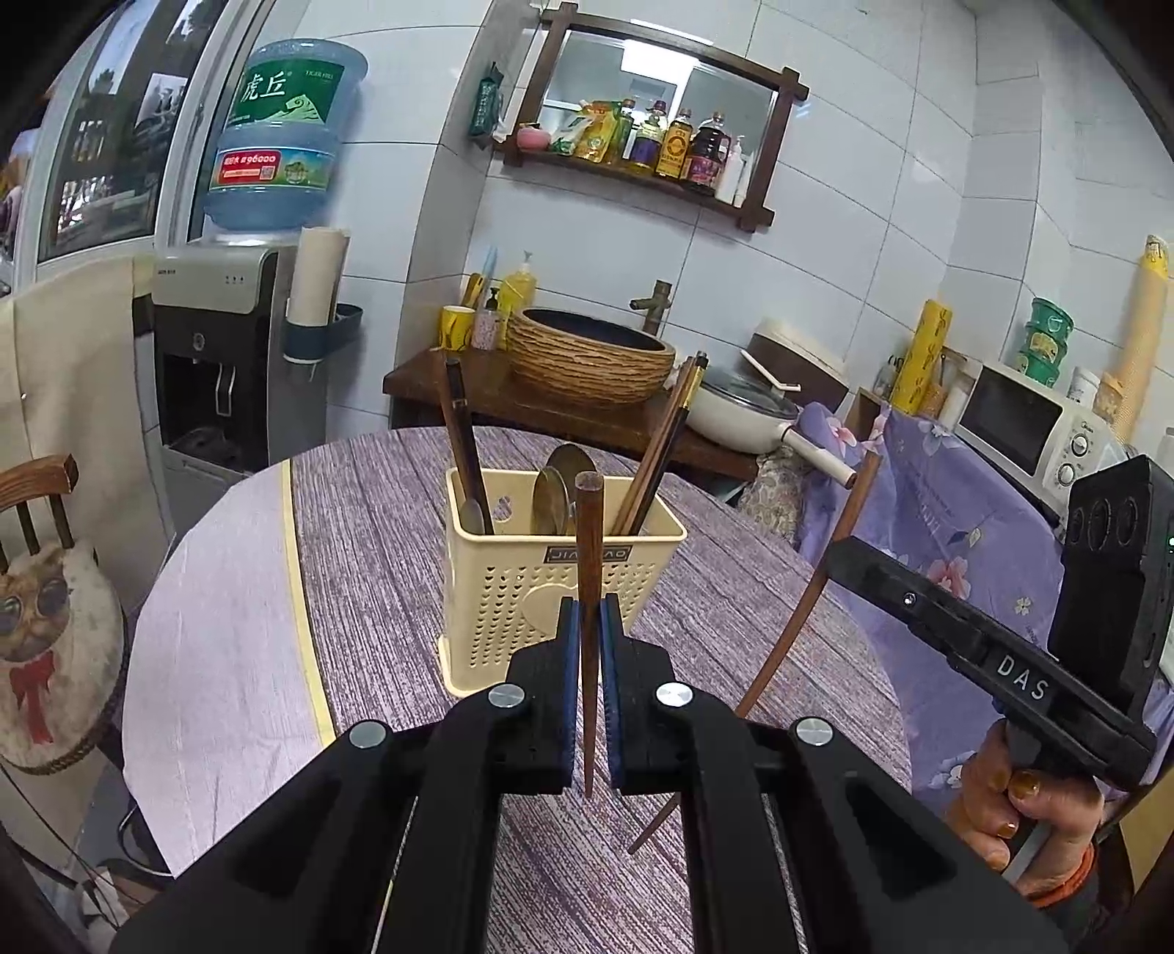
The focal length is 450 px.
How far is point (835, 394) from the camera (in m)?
1.04
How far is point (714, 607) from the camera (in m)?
0.47
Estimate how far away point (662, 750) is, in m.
0.07
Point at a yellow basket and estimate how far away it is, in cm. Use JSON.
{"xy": [507, 581], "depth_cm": 24.5}
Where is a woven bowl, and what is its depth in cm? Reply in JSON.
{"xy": [572, 356], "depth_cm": 83.1}
